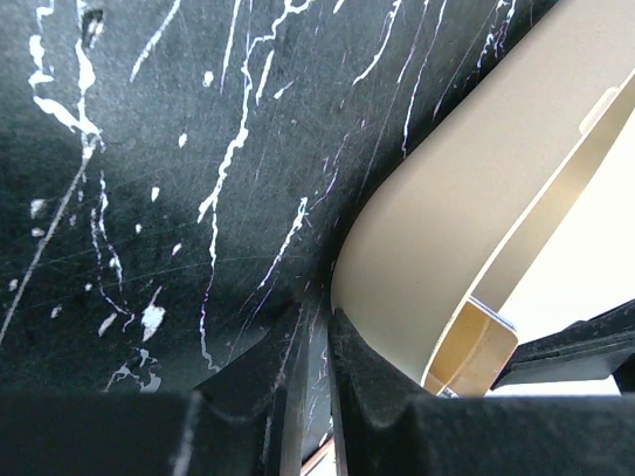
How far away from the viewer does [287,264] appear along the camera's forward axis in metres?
0.129

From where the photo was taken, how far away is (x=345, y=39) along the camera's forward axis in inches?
3.95

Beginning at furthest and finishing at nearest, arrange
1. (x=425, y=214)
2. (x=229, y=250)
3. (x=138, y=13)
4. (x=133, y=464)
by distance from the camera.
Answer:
(x=425, y=214)
(x=229, y=250)
(x=138, y=13)
(x=133, y=464)

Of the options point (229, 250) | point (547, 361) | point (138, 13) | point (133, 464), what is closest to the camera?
point (133, 464)

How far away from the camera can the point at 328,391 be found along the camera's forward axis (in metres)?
0.220

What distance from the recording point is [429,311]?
0.123 m

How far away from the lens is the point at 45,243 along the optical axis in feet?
0.229

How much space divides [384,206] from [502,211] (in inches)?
1.28

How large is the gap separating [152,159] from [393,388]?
0.057 metres

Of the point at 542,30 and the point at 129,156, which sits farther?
the point at 542,30

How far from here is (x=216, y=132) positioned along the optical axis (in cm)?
8.5

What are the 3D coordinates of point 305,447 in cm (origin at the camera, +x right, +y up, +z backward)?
(-0.6, -11.3, -24.2)

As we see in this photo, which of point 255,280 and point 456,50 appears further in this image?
point 456,50

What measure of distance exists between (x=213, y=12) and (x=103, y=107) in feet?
0.075

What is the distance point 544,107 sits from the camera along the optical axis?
0.140 m

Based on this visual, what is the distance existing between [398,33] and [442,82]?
0.039 meters

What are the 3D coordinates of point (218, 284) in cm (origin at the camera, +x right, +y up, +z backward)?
(-2.4, -1.1, -10.9)

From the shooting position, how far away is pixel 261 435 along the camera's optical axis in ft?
0.183

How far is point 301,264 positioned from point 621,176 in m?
0.658

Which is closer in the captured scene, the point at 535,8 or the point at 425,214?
the point at 425,214

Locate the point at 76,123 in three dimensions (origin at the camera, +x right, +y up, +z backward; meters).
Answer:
(-0.034, 0.016, -0.065)

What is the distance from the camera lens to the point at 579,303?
0.691 meters
